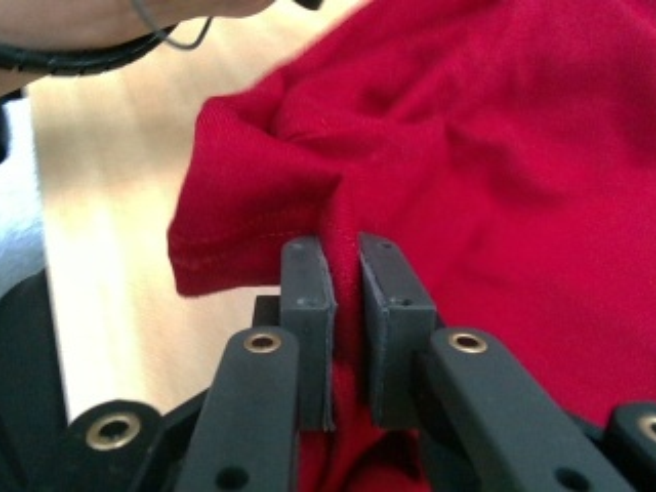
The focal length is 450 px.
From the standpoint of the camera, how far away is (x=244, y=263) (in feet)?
0.459

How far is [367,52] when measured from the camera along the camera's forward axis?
177mm

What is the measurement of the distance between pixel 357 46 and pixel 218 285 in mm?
109

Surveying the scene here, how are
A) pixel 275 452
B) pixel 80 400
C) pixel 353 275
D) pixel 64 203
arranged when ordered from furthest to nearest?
pixel 64 203, pixel 80 400, pixel 353 275, pixel 275 452

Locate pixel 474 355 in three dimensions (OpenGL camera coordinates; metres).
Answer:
(0.022, -0.017, -0.069)

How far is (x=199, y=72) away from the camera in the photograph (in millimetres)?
337

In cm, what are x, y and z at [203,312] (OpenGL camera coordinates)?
(-5.7, -3.0, -19.9)

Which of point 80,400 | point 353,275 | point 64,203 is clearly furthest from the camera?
point 64,203

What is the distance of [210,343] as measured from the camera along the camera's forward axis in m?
0.190

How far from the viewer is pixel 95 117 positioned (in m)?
0.290

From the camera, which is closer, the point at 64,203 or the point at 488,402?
the point at 488,402

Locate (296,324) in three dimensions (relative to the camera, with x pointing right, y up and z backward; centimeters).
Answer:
(-0.6, -1.4, -7.8)

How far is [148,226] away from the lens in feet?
0.759

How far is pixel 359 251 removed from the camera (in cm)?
10.3

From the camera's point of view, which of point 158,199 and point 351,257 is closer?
point 351,257

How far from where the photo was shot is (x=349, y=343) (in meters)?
0.089

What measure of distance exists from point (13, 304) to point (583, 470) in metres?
0.371

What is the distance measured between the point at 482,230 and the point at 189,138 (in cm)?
18.5

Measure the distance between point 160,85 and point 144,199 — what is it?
0.124 metres

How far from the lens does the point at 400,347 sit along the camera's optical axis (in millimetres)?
78

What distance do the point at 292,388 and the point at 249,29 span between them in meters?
0.395

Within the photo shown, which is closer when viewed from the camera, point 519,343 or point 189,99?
point 519,343
